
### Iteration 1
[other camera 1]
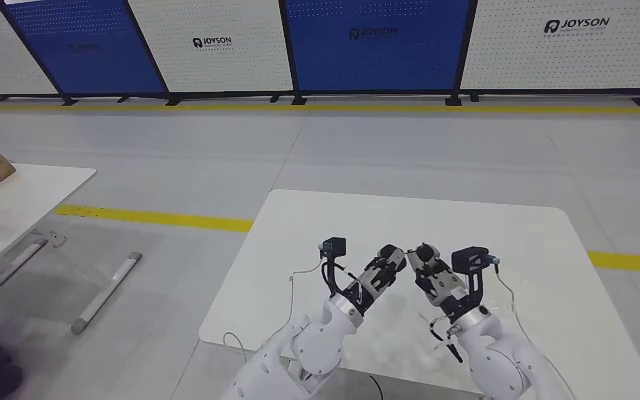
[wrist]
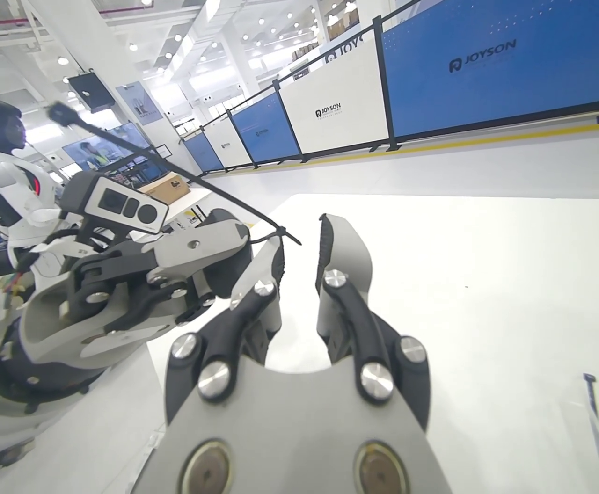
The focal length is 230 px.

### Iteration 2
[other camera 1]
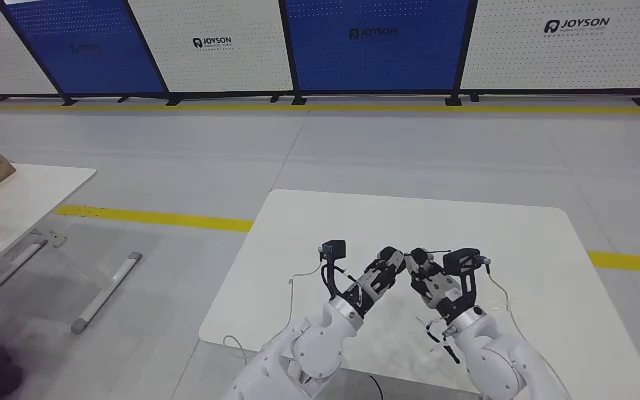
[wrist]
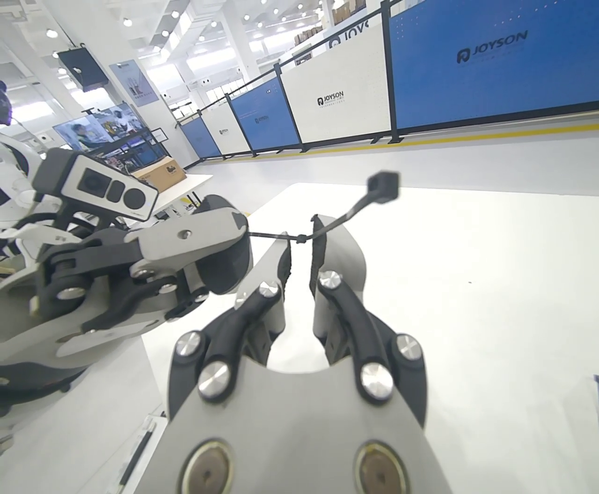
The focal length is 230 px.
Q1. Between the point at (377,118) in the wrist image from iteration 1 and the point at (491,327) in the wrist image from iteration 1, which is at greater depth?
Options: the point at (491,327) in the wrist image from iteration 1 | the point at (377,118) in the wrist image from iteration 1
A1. the point at (377,118) in the wrist image from iteration 1

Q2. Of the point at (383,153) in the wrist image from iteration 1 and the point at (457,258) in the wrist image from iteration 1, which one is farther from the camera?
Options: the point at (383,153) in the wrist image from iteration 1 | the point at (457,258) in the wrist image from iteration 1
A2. the point at (383,153) in the wrist image from iteration 1

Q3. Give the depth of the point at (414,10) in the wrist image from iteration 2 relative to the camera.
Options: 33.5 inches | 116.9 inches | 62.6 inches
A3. 62.6 inches

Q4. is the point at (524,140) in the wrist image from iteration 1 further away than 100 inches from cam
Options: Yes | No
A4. No

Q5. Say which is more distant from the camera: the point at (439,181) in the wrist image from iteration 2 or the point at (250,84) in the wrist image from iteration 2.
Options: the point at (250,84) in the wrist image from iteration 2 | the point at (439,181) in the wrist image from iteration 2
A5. the point at (250,84) in the wrist image from iteration 2

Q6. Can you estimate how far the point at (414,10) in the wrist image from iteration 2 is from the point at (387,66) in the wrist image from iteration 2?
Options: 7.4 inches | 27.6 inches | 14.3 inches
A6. 14.3 inches

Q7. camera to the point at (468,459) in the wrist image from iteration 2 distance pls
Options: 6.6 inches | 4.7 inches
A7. 6.6 inches

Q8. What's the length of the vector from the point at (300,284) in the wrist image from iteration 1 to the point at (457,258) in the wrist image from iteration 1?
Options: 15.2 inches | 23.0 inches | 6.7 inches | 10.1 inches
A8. 10.1 inches

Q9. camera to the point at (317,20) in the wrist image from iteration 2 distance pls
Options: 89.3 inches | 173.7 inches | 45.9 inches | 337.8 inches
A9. 173.7 inches

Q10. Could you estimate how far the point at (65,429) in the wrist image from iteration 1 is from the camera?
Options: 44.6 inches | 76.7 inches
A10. 44.6 inches

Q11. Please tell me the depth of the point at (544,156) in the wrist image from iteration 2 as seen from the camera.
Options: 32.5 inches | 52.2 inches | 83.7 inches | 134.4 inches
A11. 52.2 inches

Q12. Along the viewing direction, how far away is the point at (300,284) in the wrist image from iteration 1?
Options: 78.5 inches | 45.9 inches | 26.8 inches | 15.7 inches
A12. 15.7 inches

